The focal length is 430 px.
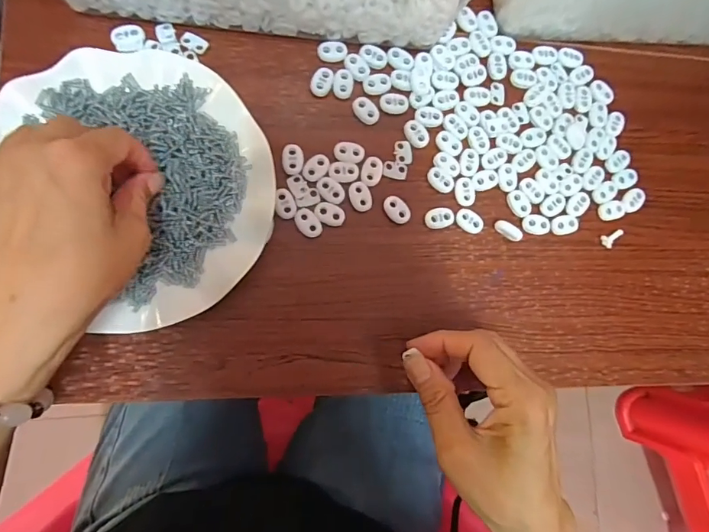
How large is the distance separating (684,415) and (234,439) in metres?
0.83

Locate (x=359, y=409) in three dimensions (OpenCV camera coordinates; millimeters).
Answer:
(5, 143, 435)

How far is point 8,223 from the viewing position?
0.20 m

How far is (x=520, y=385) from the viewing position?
237 mm

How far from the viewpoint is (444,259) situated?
13.24 inches

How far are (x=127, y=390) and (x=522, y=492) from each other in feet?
0.83

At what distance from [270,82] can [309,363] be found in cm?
21.4

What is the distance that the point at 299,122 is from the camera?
330mm

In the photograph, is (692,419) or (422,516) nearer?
(422,516)

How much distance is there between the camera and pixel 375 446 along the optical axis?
0.42 meters

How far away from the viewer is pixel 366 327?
0.32 m

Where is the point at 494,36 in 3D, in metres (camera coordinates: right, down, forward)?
(0.116, -0.190, 0.360)

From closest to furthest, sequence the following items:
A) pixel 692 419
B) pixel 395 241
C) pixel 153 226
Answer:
pixel 153 226 → pixel 395 241 → pixel 692 419

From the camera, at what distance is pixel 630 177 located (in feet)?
1.19

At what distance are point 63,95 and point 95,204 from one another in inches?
5.10

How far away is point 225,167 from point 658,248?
357 mm

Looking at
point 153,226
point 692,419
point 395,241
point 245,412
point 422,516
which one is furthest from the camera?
point 692,419

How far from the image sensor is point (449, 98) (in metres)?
0.35

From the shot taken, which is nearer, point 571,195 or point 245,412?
point 571,195

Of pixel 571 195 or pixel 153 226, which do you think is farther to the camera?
pixel 571 195

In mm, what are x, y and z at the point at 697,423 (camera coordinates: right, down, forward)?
(623, 285, 790)

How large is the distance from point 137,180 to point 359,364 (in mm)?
193

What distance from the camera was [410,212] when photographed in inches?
13.11
